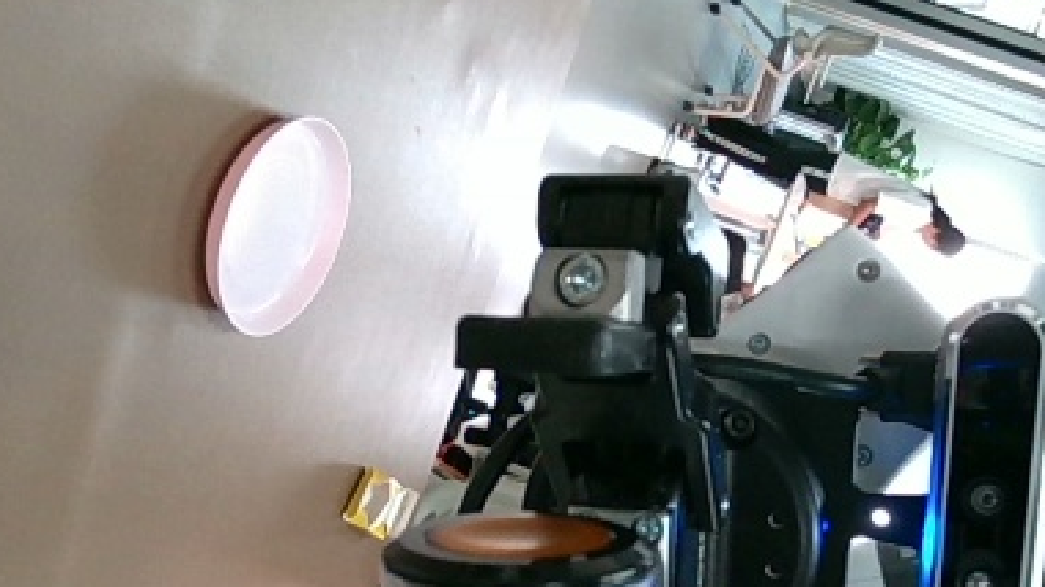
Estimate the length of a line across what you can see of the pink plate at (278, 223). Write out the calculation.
Real size ≈ 18.2 cm
Edges: (241, 331), (312, 118)
Size in pixels = √((312 − 241)² + (331 − 118)²) = 225 px
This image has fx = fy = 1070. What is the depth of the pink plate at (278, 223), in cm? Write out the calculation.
Depth = focal length × real size ÷ size in pixels = 1070 × 18.2 ÷ 225 = 86.6 cm
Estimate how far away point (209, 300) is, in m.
0.831
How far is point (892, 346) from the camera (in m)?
0.274
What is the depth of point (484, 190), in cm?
130.7
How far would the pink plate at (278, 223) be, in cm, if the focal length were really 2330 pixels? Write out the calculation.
Depth = focal length × real size ÷ size in pixels = 2330 × 18.2 ÷ 225 = 188.5 cm
